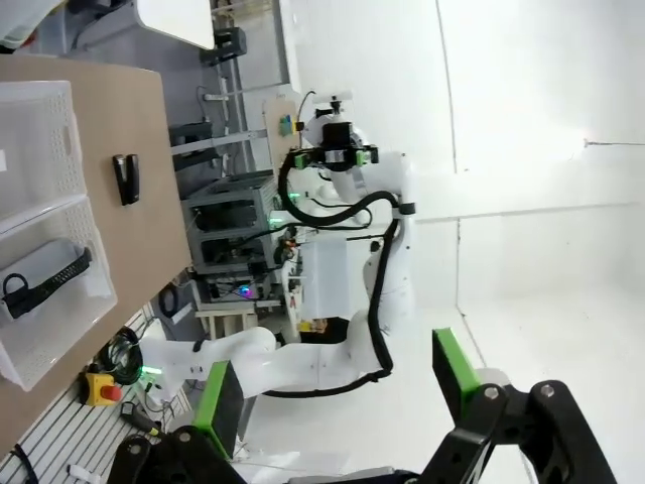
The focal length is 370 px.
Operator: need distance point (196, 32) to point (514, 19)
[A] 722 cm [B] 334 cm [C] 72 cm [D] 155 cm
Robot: [B]
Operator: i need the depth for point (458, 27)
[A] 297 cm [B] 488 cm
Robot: [A]
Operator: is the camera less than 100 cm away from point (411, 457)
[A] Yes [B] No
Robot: [B]
